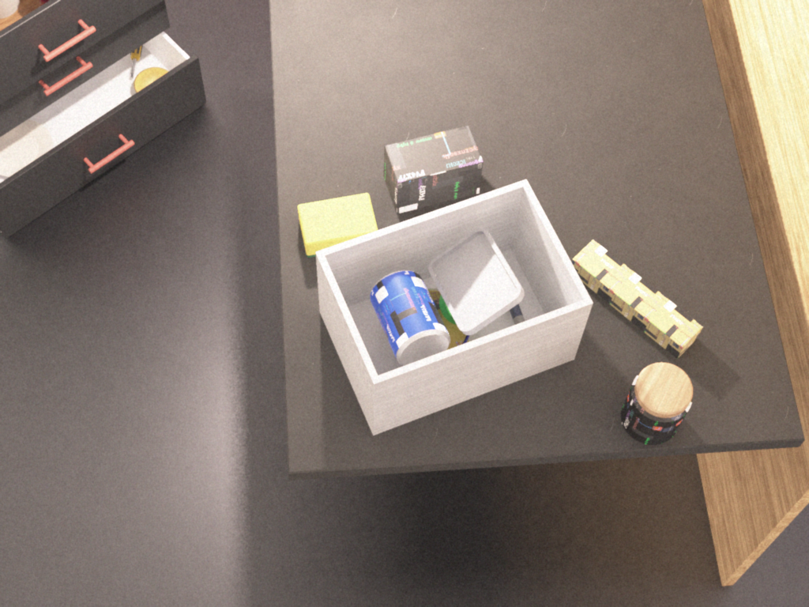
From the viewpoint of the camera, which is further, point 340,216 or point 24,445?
point 24,445

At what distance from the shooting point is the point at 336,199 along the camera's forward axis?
1878 millimetres

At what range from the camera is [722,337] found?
1.837 meters

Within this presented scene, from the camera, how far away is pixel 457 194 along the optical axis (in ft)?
6.296

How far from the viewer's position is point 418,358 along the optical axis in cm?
168.3

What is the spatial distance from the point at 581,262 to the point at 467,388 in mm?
257

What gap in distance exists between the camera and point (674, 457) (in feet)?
8.257

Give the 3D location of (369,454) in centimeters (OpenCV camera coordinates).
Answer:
(-4.7, 20.1, 174.3)

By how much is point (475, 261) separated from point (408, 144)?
235 mm

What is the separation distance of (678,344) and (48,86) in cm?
143.4

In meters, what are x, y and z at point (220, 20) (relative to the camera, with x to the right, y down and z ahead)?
(-0.417, -0.642, 2.975)

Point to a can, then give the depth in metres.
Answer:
[408, 317], 1.663 metres

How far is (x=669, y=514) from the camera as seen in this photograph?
246.3 cm

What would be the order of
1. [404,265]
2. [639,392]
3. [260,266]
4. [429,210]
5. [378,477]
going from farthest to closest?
[260,266], [378,477], [429,210], [404,265], [639,392]

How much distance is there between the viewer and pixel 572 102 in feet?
6.618

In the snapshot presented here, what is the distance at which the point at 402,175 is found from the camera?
1849 mm

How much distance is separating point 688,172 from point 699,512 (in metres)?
0.786

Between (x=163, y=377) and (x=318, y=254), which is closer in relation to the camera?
(x=318, y=254)
